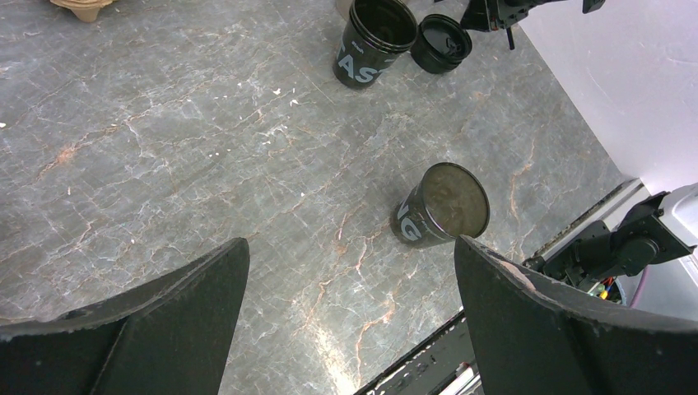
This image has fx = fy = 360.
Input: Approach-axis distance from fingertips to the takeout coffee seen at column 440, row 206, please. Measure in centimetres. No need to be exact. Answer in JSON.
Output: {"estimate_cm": 14}
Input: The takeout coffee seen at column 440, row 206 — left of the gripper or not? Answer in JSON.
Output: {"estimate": false}
